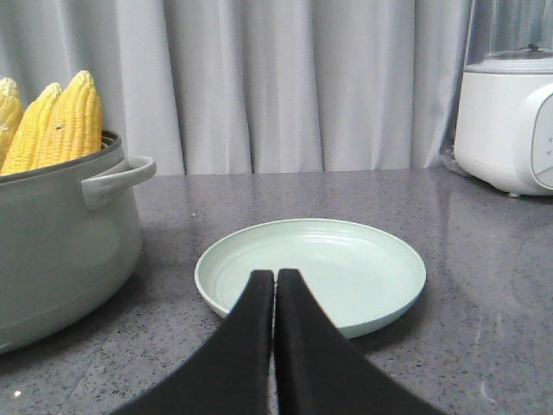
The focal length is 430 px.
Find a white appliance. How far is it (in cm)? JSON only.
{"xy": [505, 121], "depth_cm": 55.9}
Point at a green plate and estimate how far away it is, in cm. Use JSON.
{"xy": [346, 260], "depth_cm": 41.6}
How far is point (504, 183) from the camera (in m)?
0.59
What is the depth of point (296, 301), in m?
0.10
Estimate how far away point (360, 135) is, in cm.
75.6
